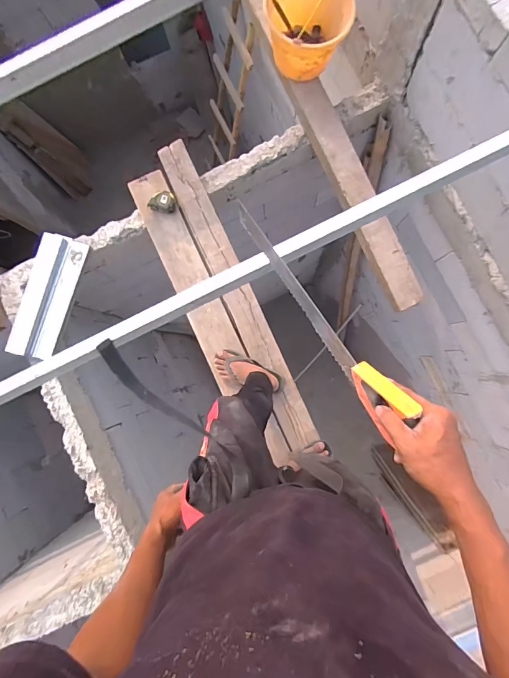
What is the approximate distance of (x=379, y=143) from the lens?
1715 mm

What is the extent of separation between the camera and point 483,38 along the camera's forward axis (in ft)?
3.272

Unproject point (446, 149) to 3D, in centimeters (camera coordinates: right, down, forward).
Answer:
(72.7, -71.8, 136.2)

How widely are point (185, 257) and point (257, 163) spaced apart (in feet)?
1.732

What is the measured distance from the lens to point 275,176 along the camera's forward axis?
162.4cm

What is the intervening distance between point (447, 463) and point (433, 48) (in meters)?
1.411

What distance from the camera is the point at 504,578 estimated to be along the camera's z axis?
1.126 feet

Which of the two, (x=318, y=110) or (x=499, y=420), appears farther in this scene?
(x=499, y=420)

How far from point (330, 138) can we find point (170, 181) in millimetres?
671

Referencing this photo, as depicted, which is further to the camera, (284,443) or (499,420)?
(499,420)

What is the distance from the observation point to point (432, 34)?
116.8cm

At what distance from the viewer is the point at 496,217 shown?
1.276 m

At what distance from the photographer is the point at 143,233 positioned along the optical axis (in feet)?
5.262

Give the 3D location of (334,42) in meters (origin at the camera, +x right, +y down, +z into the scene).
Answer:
(0.286, -1.060, 1.285)

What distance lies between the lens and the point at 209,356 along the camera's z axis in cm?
140.4

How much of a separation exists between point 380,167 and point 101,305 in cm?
150.7

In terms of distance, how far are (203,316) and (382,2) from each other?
1.341 meters

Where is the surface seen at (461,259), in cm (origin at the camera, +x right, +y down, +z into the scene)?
(91.0, -35.2, 158.2)

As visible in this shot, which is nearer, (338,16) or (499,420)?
(338,16)

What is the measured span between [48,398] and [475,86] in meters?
1.877

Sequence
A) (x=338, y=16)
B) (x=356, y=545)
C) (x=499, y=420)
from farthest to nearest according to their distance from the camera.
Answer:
(x=499, y=420) → (x=338, y=16) → (x=356, y=545)

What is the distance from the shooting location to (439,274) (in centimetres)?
185.5

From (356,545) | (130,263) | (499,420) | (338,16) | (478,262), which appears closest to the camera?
(356,545)
